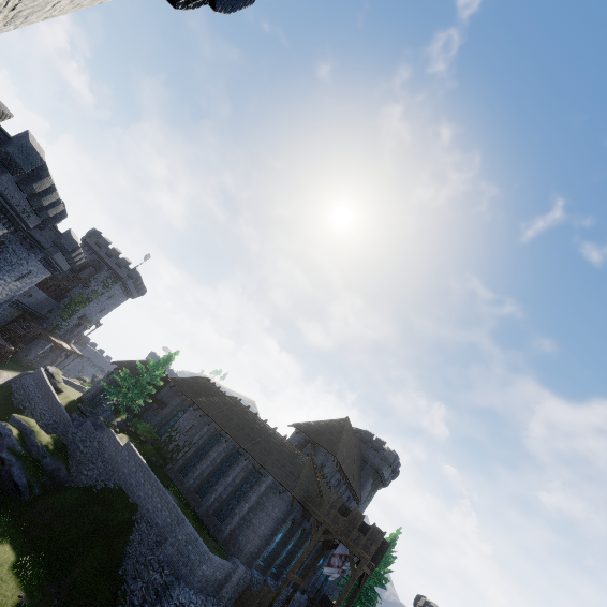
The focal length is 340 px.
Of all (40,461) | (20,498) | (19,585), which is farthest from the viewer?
(40,461)

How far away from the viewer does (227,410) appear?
3573cm

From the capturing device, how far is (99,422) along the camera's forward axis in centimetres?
3323

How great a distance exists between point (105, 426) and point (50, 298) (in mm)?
33634

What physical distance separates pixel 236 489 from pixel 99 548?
9.87m

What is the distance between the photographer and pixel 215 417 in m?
34.4

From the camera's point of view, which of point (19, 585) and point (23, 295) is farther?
point (23, 295)

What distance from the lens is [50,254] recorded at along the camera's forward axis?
122 feet

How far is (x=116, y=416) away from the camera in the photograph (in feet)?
117

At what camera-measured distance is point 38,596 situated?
18473 millimetres

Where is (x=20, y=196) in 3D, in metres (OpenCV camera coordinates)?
(-18.40, -6.90, 23.54)

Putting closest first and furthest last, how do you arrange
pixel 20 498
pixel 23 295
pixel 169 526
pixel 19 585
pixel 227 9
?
pixel 227 9 < pixel 19 585 < pixel 169 526 < pixel 20 498 < pixel 23 295

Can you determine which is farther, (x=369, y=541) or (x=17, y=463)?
(x=17, y=463)

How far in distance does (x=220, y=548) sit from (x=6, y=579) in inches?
471

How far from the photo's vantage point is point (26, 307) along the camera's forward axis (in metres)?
51.3

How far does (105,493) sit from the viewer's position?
26.6 m

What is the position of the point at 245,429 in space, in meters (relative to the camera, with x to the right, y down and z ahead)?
(-5.65, 12.30, 33.17)

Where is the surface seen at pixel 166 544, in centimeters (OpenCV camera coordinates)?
(-909, 1609, 2269)

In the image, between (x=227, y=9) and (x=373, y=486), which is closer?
(x=227, y=9)

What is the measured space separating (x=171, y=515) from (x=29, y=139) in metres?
25.0

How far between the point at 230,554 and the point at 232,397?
15.5 meters

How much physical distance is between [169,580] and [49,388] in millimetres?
27405

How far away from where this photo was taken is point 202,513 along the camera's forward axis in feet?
91.0
